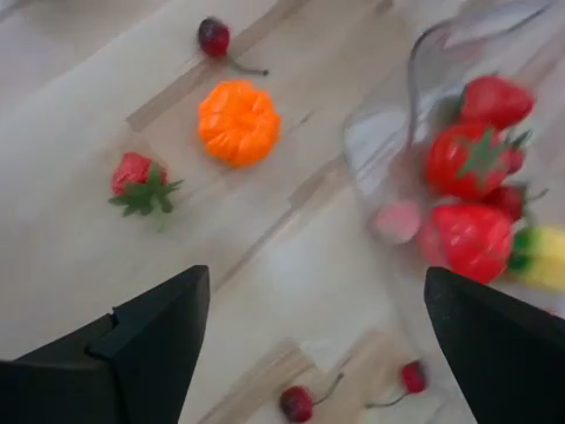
Query: relative to the orange pumpkin at pixel (x=239, y=121), is the loose strawberry at pixel (x=140, y=185) down or up in the photo
Return JSON.
Result: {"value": "down"}
Query: Does the orange pumpkin at pixel (x=239, y=121) appear to the left or to the right of the loose strawberry at pixel (x=140, y=185) in the frame? Return JSON.
Result: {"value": "right"}
Query: Moving forward 0.3 m, would the gripper's fingertips go farther than the orange pumpkin at pixel (x=239, y=121)? Return JSON.
Result: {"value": true}
Query: If we drive the gripper forward 0.07 m, do the fingertips stop short of the point where they'd be even with the loose strawberry at pixel (x=140, y=185)? Return JSON.
Result: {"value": true}
